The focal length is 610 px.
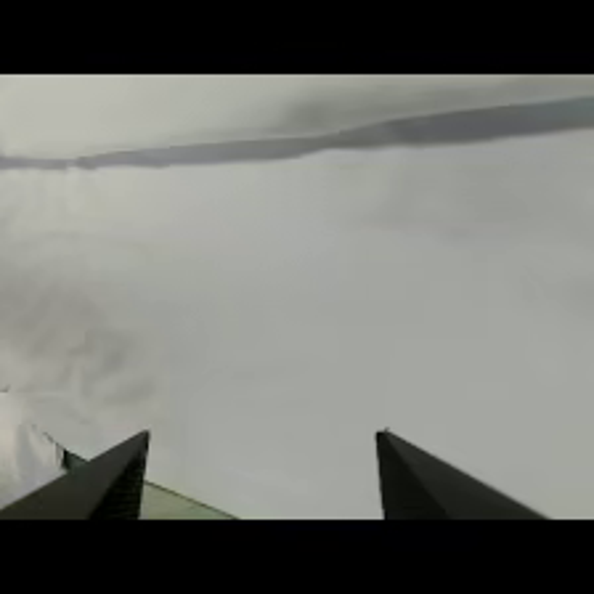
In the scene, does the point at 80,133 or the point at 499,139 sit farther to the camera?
the point at 80,133

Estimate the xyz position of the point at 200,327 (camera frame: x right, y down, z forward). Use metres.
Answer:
(-0.033, -0.002, 0.346)

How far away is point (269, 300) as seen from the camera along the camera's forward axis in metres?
0.307

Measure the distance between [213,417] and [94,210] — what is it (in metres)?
0.156

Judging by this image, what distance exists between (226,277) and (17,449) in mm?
315

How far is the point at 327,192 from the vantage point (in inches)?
10.68

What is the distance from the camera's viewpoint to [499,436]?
0.781 ft

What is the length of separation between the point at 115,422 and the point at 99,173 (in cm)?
16.8

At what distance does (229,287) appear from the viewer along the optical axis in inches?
12.73

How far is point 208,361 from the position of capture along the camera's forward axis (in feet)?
1.136

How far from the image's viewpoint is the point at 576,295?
0.211 m

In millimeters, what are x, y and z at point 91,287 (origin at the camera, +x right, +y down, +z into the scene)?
(-113, -29, 411)

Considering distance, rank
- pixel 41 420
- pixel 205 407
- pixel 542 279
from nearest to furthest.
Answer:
pixel 542 279, pixel 205 407, pixel 41 420

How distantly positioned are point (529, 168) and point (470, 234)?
31 millimetres

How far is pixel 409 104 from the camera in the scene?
0.779 feet

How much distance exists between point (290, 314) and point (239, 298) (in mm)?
33

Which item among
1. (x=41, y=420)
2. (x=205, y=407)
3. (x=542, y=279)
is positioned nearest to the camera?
(x=542, y=279)

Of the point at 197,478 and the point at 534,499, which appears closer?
the point at 534,499

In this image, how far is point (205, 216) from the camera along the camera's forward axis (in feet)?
1.064

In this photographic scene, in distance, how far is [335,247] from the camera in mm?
274

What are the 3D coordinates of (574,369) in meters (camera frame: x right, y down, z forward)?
(0.112, 0.014, 0.215)

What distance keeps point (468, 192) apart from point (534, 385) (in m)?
0.076
